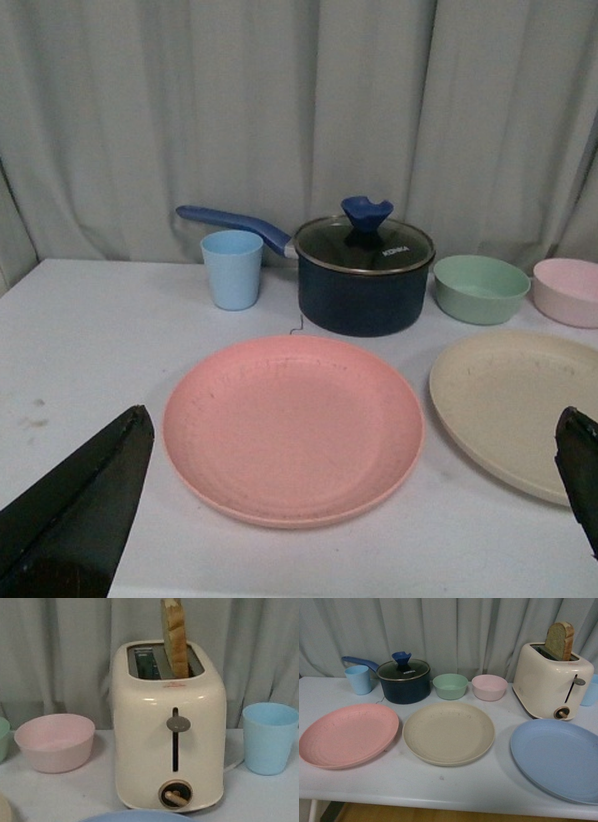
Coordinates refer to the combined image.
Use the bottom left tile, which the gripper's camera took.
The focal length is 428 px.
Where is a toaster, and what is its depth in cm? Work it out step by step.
Position in the image: (167, 749)
Opposite edges: (114, 726), (226, 725)
Size in pixels = sqrt((226 - 114)**2 + (726 - 725)**2) = 112 px
Physical size ~ 12.7 cm
Depth = focal length * physical size / size in pixels = 428 * 12.7 / 112 = 48.5 cm
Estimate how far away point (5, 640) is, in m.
0.637
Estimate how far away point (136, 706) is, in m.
0.456
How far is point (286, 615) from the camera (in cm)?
60.2
